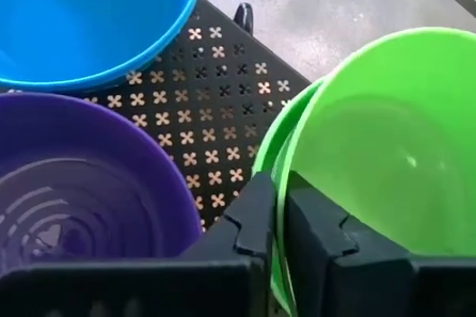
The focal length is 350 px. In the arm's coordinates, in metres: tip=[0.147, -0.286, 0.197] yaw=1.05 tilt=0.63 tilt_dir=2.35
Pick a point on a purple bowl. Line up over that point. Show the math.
Purple bowl: at (38, 183)
Going straight down, the gripper lands at: (240, 194)
Offset right in the image ≈ -0.093 m
Offset up in the image ≈ 0.003 m
Image right, in the arm's axes = (cos(yaw), sin(yaw)) = (cos(1.05), sin(1.05)) = (0.498, 0.867)
Image up, in the arm's axes = (-sin(yaw), cos(yaw)) = (-0.867, 0.498)
Move = offset right · image right + offset up · image up = -0.093 · (0.498, 0.867) + 0.003 · (-0.867, 0.498) = (-0.049, -0.079) m
Target = tip + move = (0.147, -0.286) + (-0.049, -0.079) = (0.098, -0.365) m
Distance to move = √((-0.049)² + (-0.079)²) = 0.093 m
Lined up before moving (within 0.02 m)? 0.093 ≥ 0.02, so no
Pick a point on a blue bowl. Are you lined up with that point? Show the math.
Blue bowl: at (45, 11)
Going straight down, the gripper lands at: (240, 194)
Offset right in the image ≈ -0.102 m
Offset up in the image ≈ 0.090 m
Image right, in the arm's axes = (cos(yaw), sin(yaw)) = (cos(1.05), sin(1.05)) = (0.498, 0.867)
Image up, in the arm's axes = (-sin(yaw), cos(yaw)) = (-0.867, 0.498)
Move = offset right · image right + offset up · image up = -0.102 · (0.498, 0.867) + 0.090 · (-0.867, 0.498) = (-0.129, -0.044) m
Target = tip + move = (0.147, -0.286) + (-0.129, -0.044) = (0.018, -0.330) m
Distance to move = √((-0.129)² + (-0.044)²) = 0.136 m
Lined up (within 0.02 m)? 0.136 ≥ 0.02, so no
